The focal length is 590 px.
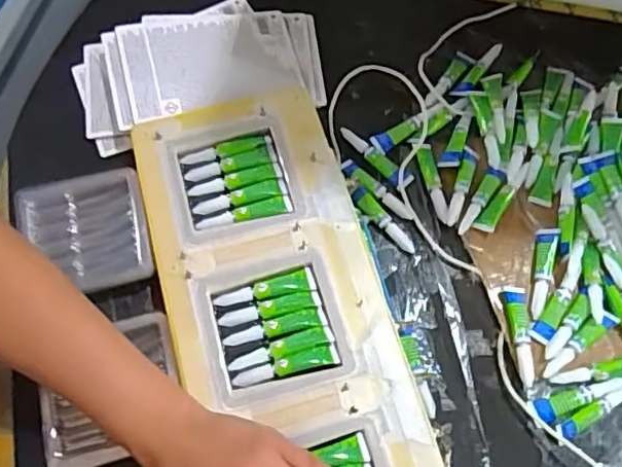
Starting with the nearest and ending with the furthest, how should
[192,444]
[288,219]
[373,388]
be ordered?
[192,444], [373,388], [288,219]

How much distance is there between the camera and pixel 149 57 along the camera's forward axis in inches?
22.42

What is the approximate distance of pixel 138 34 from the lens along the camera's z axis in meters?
0.573

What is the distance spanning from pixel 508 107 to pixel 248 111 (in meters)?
0.253

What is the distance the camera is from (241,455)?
1.194 ft

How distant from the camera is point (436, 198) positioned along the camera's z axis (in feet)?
1.789

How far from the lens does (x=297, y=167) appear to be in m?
0.518

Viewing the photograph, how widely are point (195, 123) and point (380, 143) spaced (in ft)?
0.573

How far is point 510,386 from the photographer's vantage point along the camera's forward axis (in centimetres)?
48.3

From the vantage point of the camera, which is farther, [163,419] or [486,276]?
[486,276]

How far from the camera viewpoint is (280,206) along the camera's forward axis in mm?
505

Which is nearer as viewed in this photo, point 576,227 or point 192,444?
point 192,444

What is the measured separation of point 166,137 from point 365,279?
21.7 centimetres

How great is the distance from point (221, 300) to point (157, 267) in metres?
0.059

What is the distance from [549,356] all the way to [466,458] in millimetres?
107

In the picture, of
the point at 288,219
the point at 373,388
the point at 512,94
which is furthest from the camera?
the point at 512,94

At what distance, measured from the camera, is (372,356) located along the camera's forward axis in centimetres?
45.3

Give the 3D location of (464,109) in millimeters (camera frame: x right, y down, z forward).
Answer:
(148, -120, 575)

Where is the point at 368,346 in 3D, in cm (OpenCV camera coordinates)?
(4.4, 8.7, 45.7)

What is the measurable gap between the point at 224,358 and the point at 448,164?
0.272m

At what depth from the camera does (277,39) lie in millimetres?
601

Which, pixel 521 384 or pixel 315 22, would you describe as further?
pixel 315 22

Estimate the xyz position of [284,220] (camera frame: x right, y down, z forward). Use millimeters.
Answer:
(-23, -11, 497)
